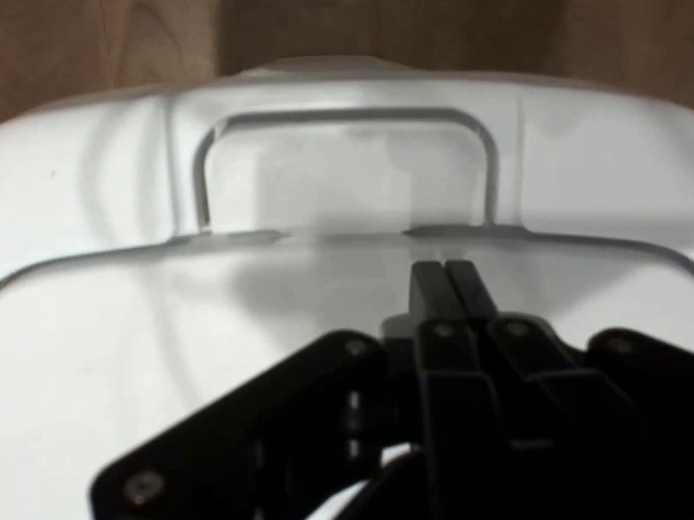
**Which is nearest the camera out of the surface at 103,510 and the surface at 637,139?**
surface at 103,510

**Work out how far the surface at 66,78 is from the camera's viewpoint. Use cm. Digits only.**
73.3

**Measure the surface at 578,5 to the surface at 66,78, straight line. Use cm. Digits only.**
60.3

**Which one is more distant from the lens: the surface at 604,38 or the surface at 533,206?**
surface at 604,38

